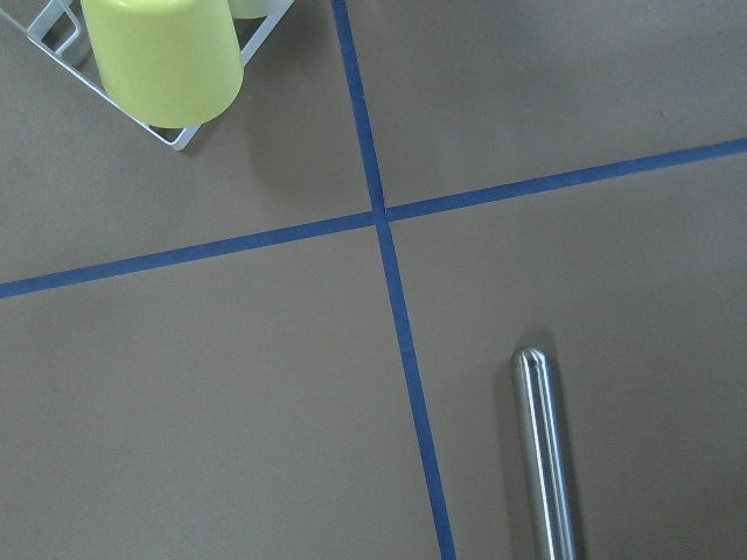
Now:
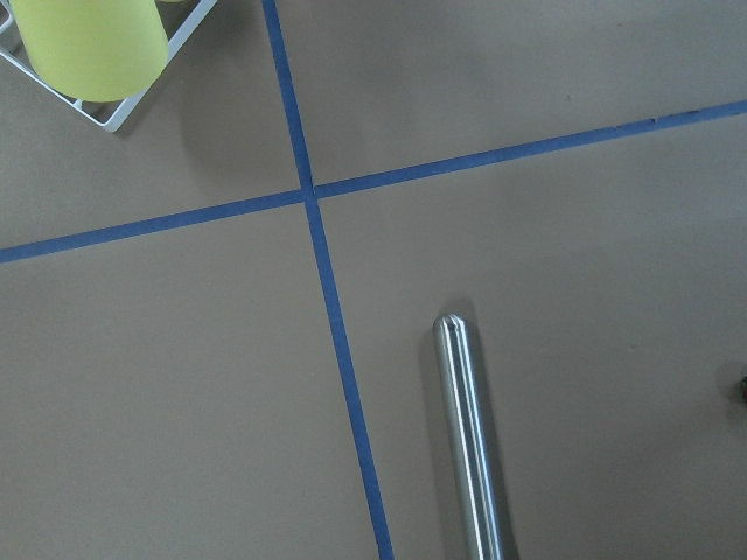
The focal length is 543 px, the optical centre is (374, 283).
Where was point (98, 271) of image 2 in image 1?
[165, 294]
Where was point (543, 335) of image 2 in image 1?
[628, 370]
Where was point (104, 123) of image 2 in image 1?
[172, 141]
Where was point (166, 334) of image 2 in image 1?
[233, 360]
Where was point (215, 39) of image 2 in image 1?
[284, 51]
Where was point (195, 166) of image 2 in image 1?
[263, 186]
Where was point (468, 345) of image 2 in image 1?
[549, 382]
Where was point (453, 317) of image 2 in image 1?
[533, 352]
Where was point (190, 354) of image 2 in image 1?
[257, 381]
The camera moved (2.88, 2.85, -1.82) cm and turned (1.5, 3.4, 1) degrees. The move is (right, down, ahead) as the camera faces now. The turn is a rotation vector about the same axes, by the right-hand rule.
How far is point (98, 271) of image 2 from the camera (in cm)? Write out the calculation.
Same point in image 1: (165, 294)
Lens distortion: small
With the camera's turn undone = (165, 294) rotated by (-1.5, -3.4, -1) degrees = (127, 313)
Parallax in y = 313 − 271 = 42 px
Pixels from centre = 313 − 283 = 30 px
Depth = (focal length × move down − pixels from centre × move ahead) ÷ parallax = (543 × 2.85 − 30 × (-1.82)) ÷ 42 = (1547.55 − (-54.6)) ÷ 42 = 1602.15 ÷ 42 = 38.1 cm
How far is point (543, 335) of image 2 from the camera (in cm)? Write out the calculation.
Same point in image 1: (628, 370)
Lens distortion: small
With the camera's turn undone = (628, 370) rotated by (-1.5, -3.4, -1) degrees = (592, 378)
Parallax in x = 592 − 543 = 49 px
Pixels from centre = 592 − 374 = 218 px
Depth = (focal length × move right − pixels from centre × move ahead) ÷ parallax = (543 × 2.88 − 218 × (-1.82)) ÷ 49 = (1563.84 − (-396.76)) ÷ 49 = 1960.6 ÷ 49 = 40.0 cm
